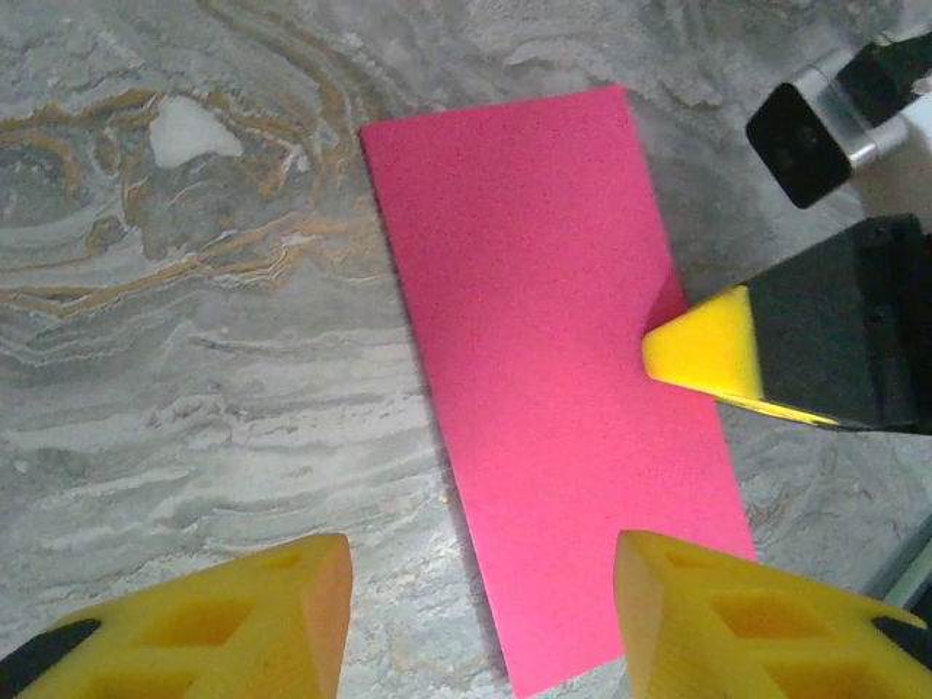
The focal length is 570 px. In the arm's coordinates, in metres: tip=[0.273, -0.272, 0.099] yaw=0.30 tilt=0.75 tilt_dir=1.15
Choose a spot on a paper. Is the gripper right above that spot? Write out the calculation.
Paper: pixel (554, 366)
Spot straight below the gripper: (330, 493)
Offset right in the image ≈ 0.070 m
Offset up in the image ≈ 0.038 m
Image right, in the arm's axes = (cos(yaw), sin(yaw)) = (cos(0.30), sin(0.30)) = (0.955, 0.296)
Image up, in the arm's axes = (-sin(yaw), cos(yaw)) = (-0.296, 0.955)
Move = offset right * image right + offset up * image up = 0.070 * (0.955, 0.296) + 0.038 * (-0.296, 0.955) = (0.056, 0.057) m
Goal = tip + move = (0.273, -0.272) + (0.056, 0.057) = (0.329, -0.215) m
Length of the move = sqrt(0.056^2 + 0.057^2) = 0.080 m
Lined up (within 0.02 m)? 0.080 >= 0.02, so no
